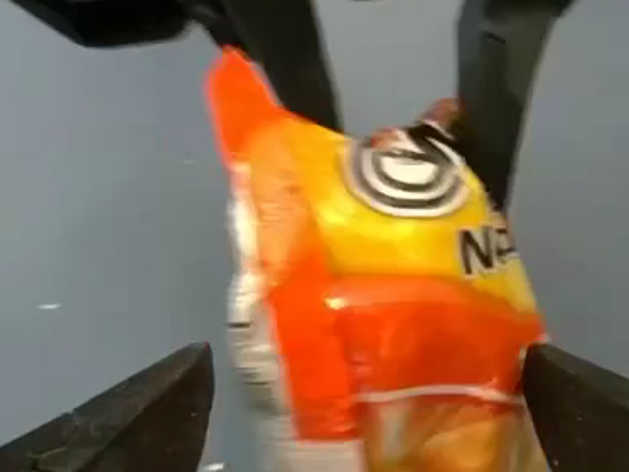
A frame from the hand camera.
Looking at the wrist feed, should the fingers be moved up or down to point at the crinkly orange plastic noodle packet at pixel <387, 324>?
It has to go up to point at the crinkly orange plastic noodle packet at pixel <387, 324>.
